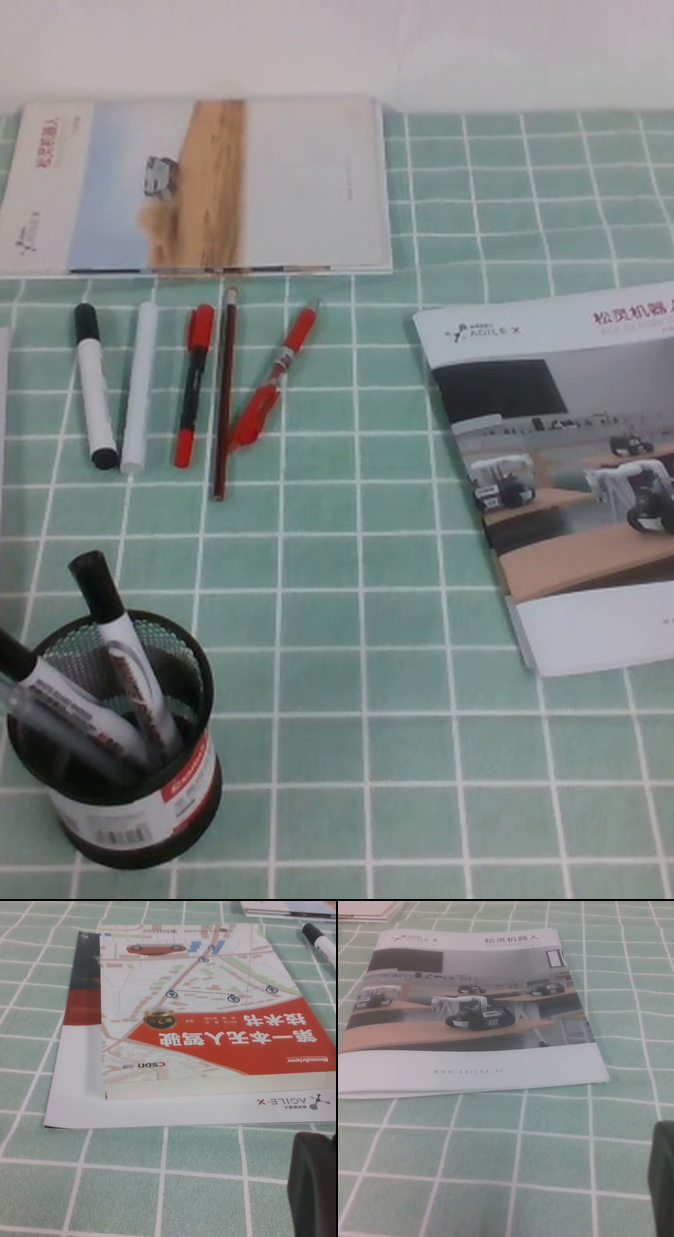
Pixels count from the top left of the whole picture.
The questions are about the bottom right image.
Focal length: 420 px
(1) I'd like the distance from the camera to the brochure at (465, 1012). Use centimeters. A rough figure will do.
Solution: 40 cm.
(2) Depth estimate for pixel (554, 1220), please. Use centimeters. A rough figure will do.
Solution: 24 cm.
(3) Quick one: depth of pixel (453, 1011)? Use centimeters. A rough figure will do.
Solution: 40 cm.
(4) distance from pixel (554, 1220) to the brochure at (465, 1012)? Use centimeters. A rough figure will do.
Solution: 22 cm.
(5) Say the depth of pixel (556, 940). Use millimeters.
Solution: 506 mm.
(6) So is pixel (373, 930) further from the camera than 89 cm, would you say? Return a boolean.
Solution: False
